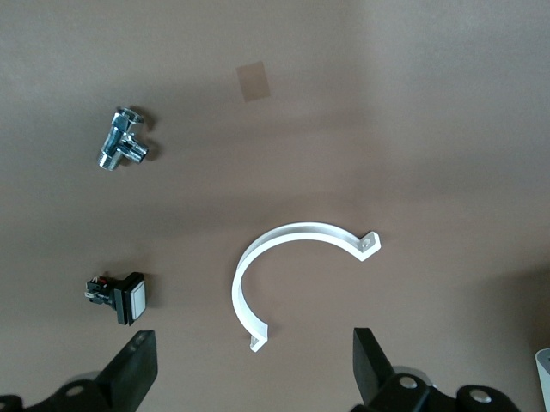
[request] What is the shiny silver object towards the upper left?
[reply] A chrome valve or pipe fitting
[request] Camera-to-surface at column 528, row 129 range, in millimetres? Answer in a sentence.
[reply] The camera is 301 mm from the surface at column 528, row 129.
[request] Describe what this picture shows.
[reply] A robot's black gripper fingers are above a plain greyish-brown surface holding a shiny metal fitting, a small black part with a white square face, and a white curved piece, with part of a pale object at the right edge.
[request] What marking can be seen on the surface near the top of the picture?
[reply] There is a small, slightly tilted tan square on it.
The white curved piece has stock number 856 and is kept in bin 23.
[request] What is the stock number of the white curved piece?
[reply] 856
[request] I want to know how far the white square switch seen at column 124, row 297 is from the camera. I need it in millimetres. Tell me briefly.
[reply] That's 356 mm.
